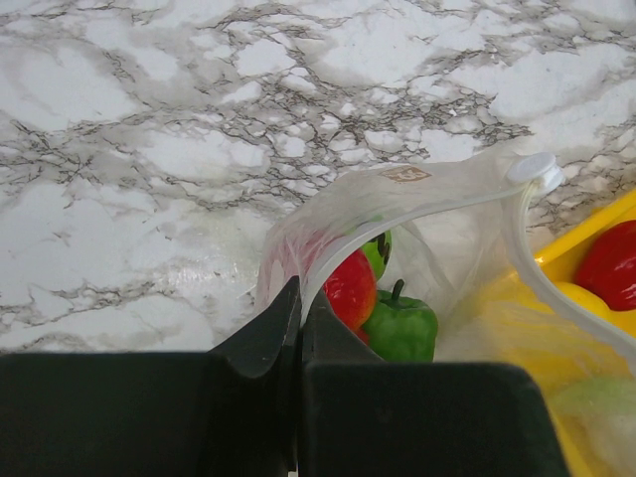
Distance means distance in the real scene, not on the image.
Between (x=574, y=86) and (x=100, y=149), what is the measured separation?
0.499 meters

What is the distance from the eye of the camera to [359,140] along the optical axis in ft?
1.267

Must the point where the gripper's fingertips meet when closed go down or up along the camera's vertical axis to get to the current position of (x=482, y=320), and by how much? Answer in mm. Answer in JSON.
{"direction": "down", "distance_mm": 51}

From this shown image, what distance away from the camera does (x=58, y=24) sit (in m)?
0.368

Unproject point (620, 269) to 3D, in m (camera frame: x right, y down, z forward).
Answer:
(0.266, 0.024, 0.341)

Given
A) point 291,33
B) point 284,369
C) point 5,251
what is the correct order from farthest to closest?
point 291,33 > point 5,251 > point 284,369

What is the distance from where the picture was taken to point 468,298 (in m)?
0.365

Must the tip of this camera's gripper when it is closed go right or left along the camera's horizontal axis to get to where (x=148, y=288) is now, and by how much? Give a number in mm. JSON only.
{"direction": "left", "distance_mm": 144}

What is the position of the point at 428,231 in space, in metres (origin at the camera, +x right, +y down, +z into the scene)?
(0.105, -0.012, 0.377)

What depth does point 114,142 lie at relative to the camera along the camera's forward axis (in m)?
0.356

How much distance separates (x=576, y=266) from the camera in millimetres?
378

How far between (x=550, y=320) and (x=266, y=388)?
13.64 inches

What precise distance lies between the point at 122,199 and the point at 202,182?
0.235 ft

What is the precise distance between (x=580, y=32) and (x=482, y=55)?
0.130 meters

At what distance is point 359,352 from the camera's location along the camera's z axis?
81 mm

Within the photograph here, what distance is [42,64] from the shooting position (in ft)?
1.179

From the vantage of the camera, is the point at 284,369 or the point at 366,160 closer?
the point at 284,369

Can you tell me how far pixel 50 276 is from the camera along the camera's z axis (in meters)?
0.329

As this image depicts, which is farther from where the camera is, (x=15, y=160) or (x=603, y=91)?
(x=603, y=91)

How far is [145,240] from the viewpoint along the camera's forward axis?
344 millimetres

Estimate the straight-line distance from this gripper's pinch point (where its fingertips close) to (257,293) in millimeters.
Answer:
195

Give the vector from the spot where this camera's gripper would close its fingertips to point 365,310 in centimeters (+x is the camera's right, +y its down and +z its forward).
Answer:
(3.3, 2.2, 8.6)

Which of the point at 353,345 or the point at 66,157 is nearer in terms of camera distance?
the point at 353,345

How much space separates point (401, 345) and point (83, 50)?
392 mm

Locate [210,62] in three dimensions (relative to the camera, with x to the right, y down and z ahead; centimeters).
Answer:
(-10.9, -17.8, 38.0)

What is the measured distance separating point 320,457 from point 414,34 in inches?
18.39

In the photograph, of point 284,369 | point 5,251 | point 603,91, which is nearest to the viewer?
point 284,369
